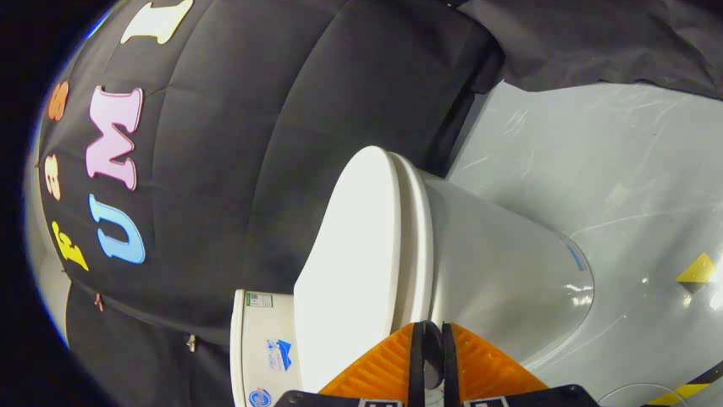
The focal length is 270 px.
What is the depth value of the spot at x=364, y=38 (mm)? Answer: Somewhere near 674 mm.
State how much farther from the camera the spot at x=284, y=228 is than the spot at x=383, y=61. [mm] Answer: Close to 255 mm.
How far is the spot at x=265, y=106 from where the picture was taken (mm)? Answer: Approximately 727 mm.
